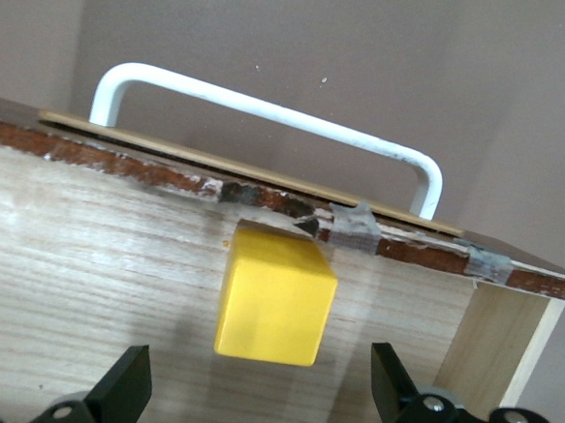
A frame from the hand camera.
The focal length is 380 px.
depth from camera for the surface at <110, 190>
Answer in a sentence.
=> It's 7.4 inches away.
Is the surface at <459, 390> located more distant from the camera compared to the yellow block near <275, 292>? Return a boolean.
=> true
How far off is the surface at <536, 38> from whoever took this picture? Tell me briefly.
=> About 12.3 inches from the camera.
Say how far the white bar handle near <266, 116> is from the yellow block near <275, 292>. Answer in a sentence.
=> I get 3.0 inches.
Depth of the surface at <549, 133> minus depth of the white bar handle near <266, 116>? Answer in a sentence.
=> I'd say 6.8 inches.
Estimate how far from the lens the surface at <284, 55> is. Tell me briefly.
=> About 11.7 inches from the camera.
